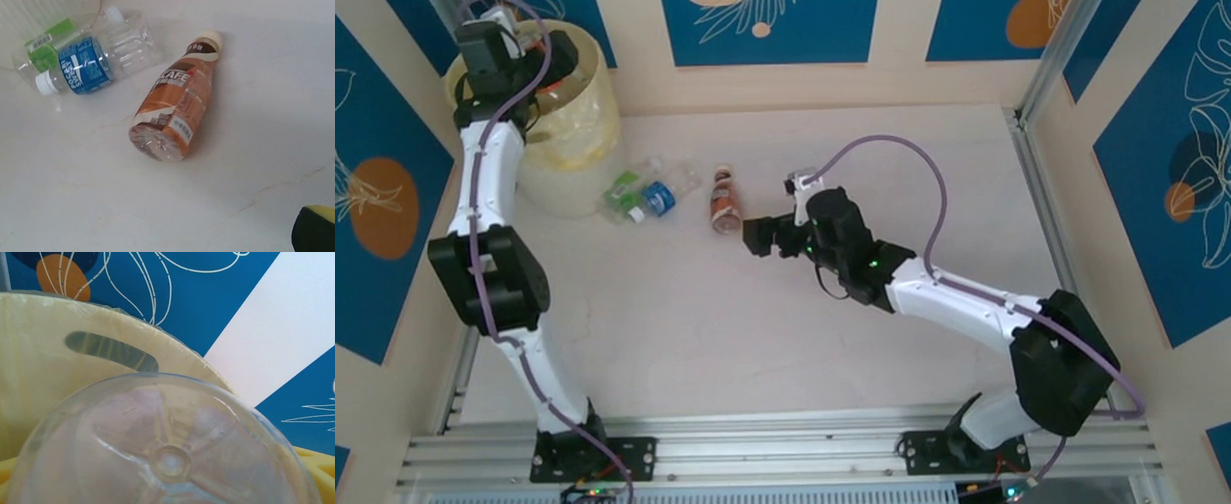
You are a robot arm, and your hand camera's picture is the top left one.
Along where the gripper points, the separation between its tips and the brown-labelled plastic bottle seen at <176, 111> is 0.179 m.
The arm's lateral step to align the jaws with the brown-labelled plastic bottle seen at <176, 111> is 0.033 m right.
